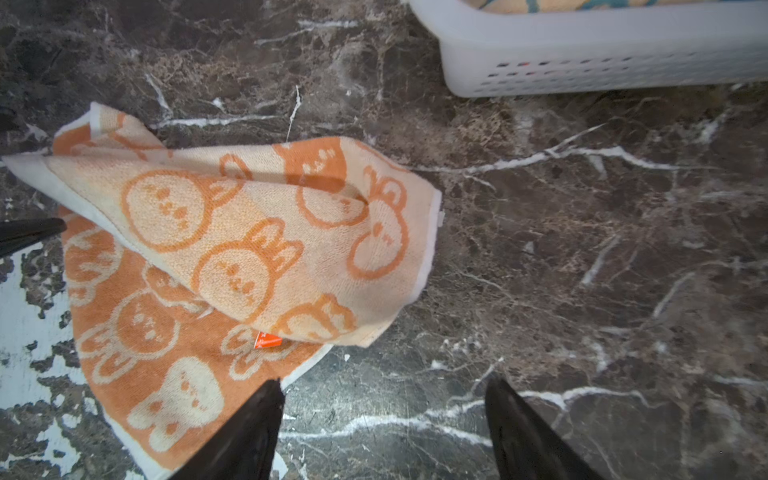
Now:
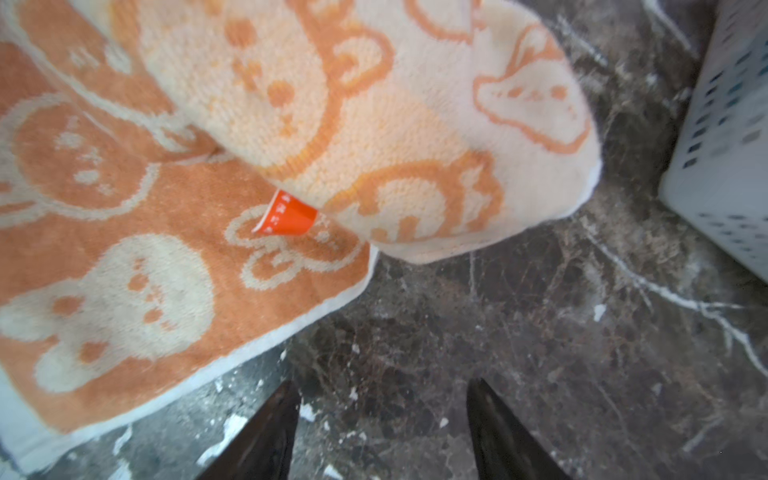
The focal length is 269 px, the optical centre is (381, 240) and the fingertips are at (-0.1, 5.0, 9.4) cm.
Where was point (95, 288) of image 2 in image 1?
[166, 394]
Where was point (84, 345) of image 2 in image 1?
[167, 425]
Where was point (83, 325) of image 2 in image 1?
[164, 415]
